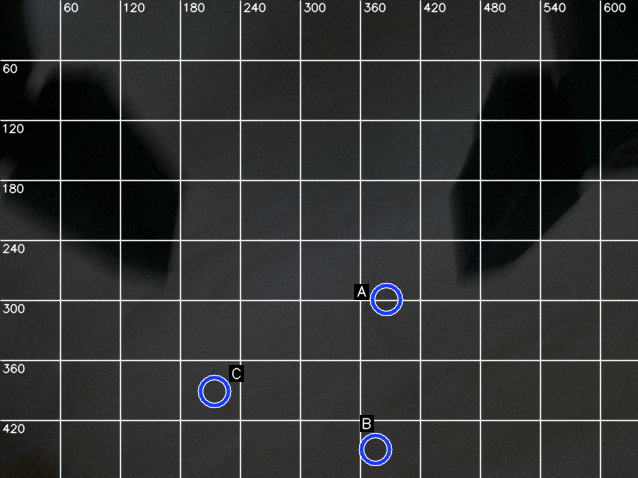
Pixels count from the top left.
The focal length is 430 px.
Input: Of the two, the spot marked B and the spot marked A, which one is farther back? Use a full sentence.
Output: Between the spot marked B and the spot marked A, the object deeper in the scene is the spot marked B.
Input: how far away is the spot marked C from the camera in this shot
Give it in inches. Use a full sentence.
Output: The distance from the camera to the spot marked C is 9.1 in.
